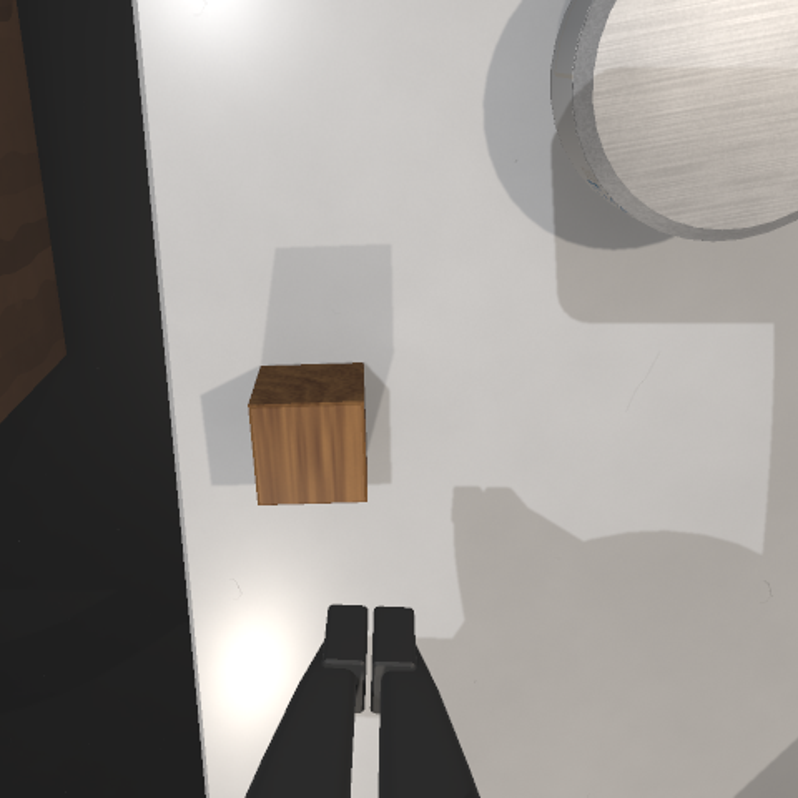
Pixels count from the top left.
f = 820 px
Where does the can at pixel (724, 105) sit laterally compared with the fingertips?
9 cm to the right or so.
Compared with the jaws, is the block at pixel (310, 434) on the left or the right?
I'm going with left.
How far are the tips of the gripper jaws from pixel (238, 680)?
The fingertips are 19 cm from pixel (238, 680).
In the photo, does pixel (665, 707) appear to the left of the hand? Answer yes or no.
no
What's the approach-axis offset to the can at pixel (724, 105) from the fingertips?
That'd be 10 cm.
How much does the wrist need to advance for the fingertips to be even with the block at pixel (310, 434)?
9 cm.
